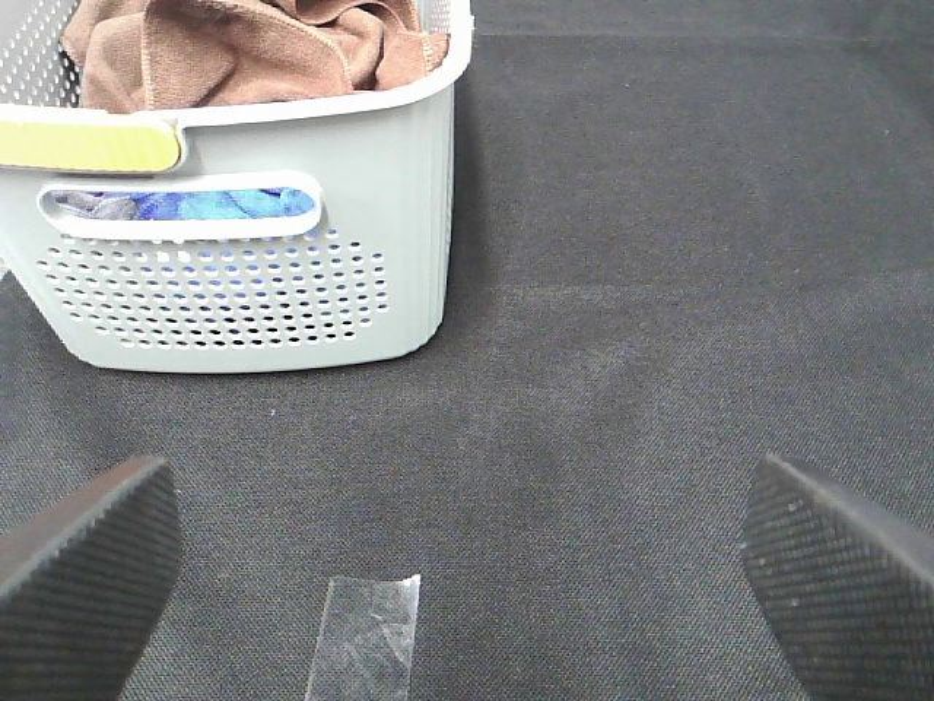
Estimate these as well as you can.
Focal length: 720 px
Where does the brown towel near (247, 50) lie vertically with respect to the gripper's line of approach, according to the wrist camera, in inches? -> Up: 2.7 inches.
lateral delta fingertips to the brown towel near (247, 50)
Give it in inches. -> Left: 5.1 inches.
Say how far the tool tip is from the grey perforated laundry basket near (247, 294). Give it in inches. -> 11.1 inches.
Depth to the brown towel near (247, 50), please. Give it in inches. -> 17.7 inches.
